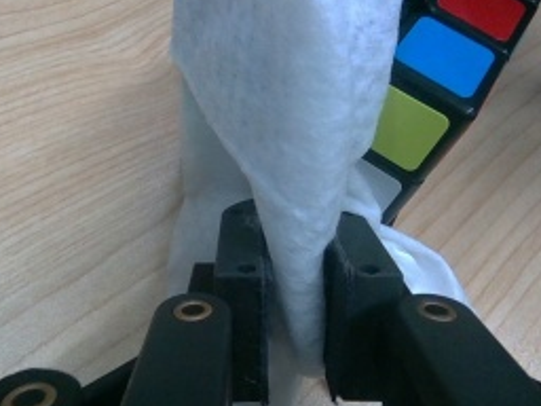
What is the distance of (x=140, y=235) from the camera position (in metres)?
0.111

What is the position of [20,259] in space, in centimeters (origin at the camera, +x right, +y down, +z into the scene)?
(-5.8, 1.3, 10.2)

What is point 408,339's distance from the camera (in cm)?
6.4

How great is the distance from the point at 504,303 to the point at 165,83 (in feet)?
0.370

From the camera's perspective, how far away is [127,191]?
4.58 inches

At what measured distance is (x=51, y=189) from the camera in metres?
0.113

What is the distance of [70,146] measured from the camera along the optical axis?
12.0cm

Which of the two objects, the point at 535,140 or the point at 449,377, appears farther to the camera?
the point at 535,140

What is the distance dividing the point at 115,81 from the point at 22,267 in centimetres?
6.2

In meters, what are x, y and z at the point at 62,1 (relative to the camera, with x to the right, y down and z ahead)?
(-0.068, -0.066, 0.148)

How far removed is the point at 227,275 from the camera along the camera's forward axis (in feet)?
0.233

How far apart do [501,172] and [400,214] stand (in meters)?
0.041

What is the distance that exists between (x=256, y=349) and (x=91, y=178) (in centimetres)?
6.9

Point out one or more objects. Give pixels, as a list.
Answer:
- white wipe (284, 106)

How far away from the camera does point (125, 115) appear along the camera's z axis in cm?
12.9

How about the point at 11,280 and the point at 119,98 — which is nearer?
the point at 11,280

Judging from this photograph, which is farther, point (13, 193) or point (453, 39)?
point (13, 193)

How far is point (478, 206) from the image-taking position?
0.137m
